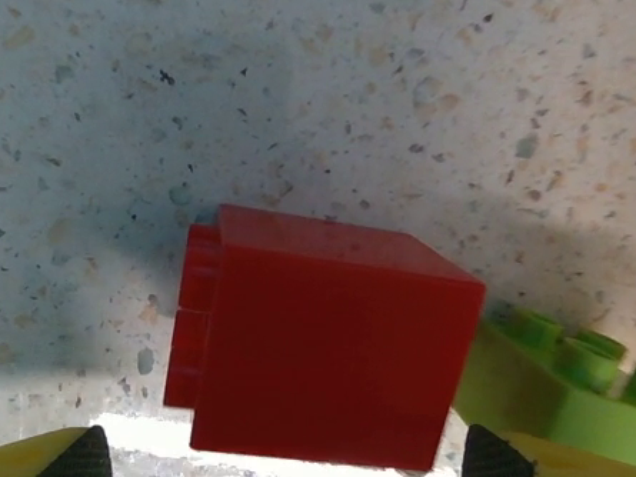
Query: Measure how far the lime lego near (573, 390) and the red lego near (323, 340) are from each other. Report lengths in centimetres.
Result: Best guess: 4.2 cm.
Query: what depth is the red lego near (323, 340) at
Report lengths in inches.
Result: It's 3.1 in away.
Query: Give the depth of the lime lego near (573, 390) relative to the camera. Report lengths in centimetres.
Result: It's roughly 8.9 cm from the lens.
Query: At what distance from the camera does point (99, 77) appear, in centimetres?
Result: About 9.3 cm from the camera.
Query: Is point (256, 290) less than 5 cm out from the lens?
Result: No.
